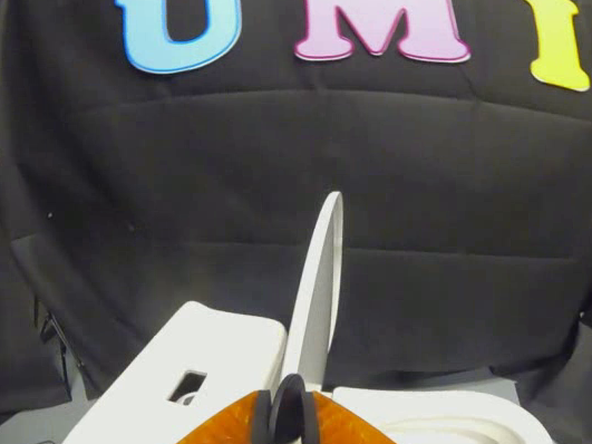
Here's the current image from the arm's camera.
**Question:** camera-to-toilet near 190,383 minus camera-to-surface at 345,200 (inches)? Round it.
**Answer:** -15 inches

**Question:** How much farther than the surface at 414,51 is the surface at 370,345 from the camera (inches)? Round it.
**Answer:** 10 inches

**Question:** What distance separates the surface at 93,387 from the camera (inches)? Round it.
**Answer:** 39 inches

